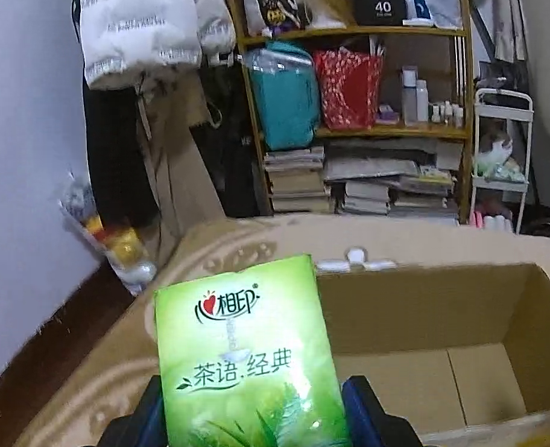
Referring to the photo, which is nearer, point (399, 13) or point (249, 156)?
point (399, 13)

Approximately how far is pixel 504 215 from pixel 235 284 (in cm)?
135.8

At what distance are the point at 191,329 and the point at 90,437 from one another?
30.7 centimetres

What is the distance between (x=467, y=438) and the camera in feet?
0.55

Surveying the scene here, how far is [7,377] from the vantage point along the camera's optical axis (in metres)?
0.86

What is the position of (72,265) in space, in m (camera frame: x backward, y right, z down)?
(-1.173, -0.713, 0.125)

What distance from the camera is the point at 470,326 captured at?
0.32 meters

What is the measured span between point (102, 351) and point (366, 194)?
3.240 ft

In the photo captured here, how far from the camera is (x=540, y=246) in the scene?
0.50 m

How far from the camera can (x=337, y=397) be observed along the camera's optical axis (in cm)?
9.0

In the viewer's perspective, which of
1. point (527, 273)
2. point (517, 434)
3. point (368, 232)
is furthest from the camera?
point (368, 232)

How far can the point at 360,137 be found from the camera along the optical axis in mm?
1183

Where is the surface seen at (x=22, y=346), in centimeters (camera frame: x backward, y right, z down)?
(-95.3, -82.2, 36.4)

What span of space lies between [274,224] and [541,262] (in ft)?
1.49

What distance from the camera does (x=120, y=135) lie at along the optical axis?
1.00 meters

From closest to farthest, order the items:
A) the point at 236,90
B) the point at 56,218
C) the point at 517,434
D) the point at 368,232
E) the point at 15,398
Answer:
the point at 517,434 → the point at 368,232 → the point at 15,398 → the point at 56,218 → the point at 236,90

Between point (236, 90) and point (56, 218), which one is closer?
point (56, 218)

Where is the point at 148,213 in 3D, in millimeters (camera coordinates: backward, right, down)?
(-1141, -402, -39)

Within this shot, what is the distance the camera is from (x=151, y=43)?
0.76 m

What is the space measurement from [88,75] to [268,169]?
0.64 meters

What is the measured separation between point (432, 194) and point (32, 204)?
1.30 m

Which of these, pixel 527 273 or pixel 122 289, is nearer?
pixel 527 273

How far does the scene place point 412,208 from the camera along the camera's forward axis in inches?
47.99
